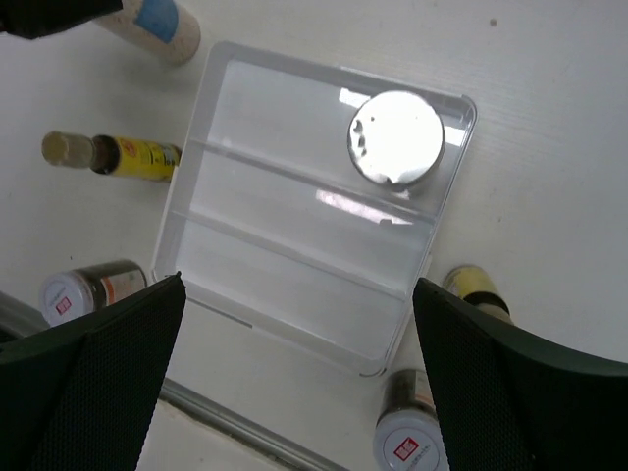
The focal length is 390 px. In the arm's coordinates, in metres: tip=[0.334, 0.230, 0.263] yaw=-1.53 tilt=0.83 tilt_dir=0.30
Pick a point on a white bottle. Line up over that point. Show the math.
White bottle: at (160, 26)
Spot straight below the gripper: (377, 236)
Error right in the image ≈ -0.202 m
Error up in the image ≈ 0.201 m
Image right, in the arm's axes = (cos(yaw), sin(yaw)) = (cos(-1.53), sin(-1.53)) = (0.041, -0.999)
Image up, in the arm's axes = (-sin(yaw), cos(yaw)) = (0.999, 0.041)
Move = error right · image right + error up · image up = -0.202 · (0.041, -0.999) + 0.201 · (0.999, 0.041) = (0.193, 0.210) m
New position = tip + move = (0.334, 0.230) + (0.193, 0.210) = (0.527, 0.440) m
Length of the move = √(0.193² + 0.210²) = 0.285 m
Lined up to begin with (within 0.02 m)? 0.285 ≥ 0.02, so no
